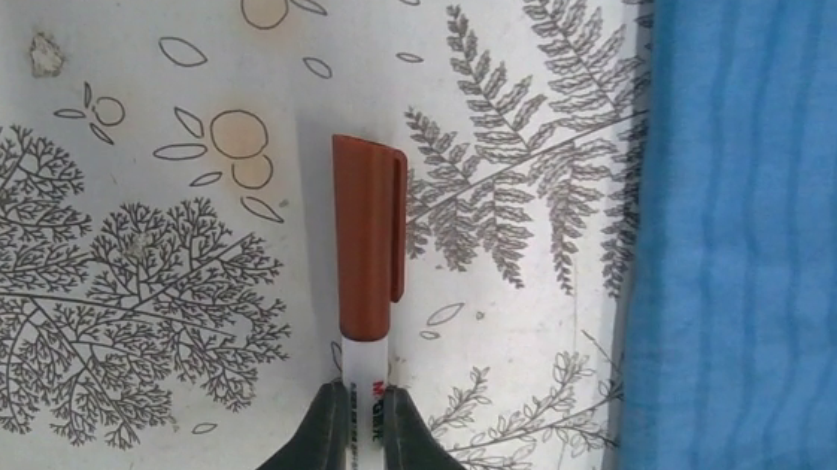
Determine the physical width of the red-brown capped marker at x=367, y=237. Tell me briefly.
Answer: Roughly 1.4 cm.
What is the true length of the red-brown capped marker at x=367, y=237, not its size in pixels? Answer in a sentence.
Answer: It's 4.2 cm long.
